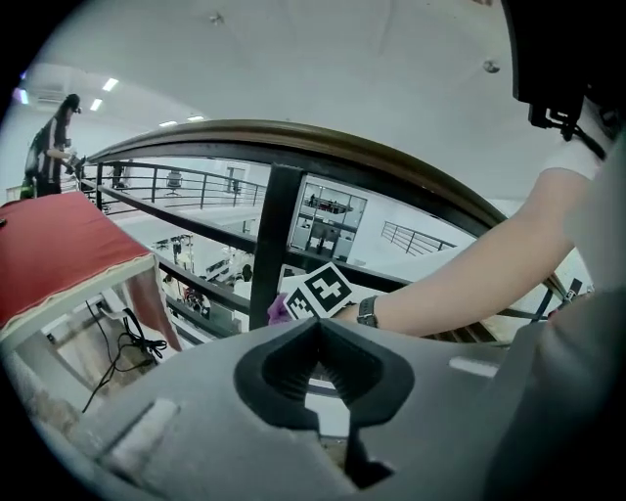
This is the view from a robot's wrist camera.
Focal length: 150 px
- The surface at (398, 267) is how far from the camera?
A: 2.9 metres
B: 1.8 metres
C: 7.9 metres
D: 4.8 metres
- B
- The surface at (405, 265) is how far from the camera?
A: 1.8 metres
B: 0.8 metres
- A
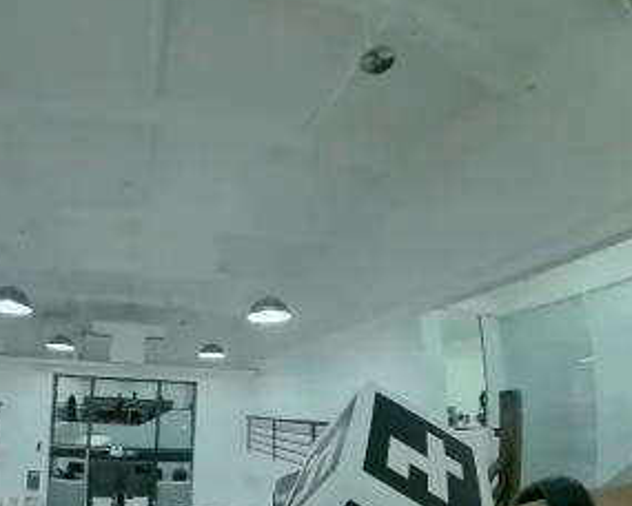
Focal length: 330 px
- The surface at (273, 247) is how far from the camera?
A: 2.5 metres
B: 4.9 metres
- B
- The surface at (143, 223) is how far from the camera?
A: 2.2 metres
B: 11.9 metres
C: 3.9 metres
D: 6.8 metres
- C
